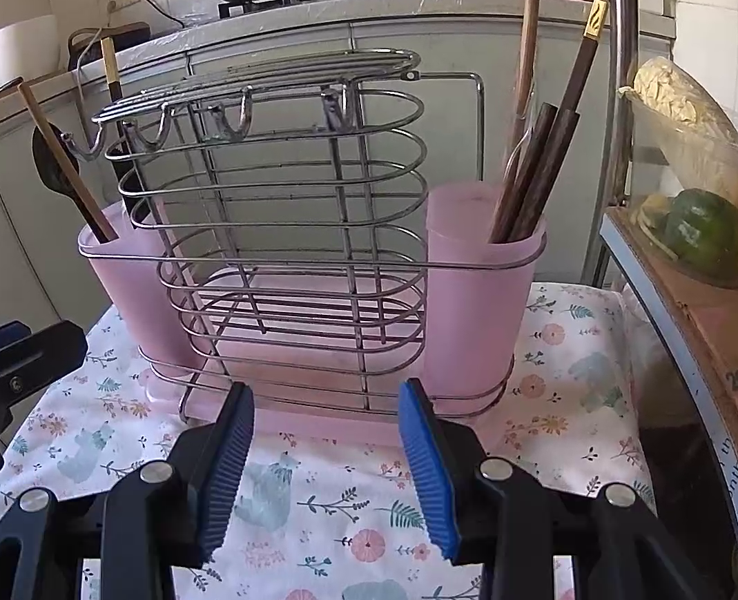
(1) Depth of point <208, 351> from the viewer (inches)?
Solution: 12 inches
(2) depth from camera for the point near <526, 50>
(in inches)
Solution: 7 inches
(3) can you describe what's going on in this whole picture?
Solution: a metal wire dish rack with a pink base and two pink utensil cups stands on a cloth printed with flowers and animals, in what looks like a kitchen. the cups hold chopsticks and other utensils, and dark gripper fingers with blue ribbed pads reach in from the bottom. a shelf on the right holds a green fruit or vegetable and a plastic bag.
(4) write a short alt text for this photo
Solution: a robot gripper in front of a wire dish rack with pink utensil cups on a floral cloth.
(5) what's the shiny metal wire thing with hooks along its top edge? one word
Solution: rack
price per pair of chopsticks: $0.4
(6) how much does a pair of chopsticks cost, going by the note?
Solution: a pair of chopsticks costs $0.4.
(7) Answer this for the image: point <482, 212> closer to the camera than point <154, 395>? Yes or no?
Solution: Yes
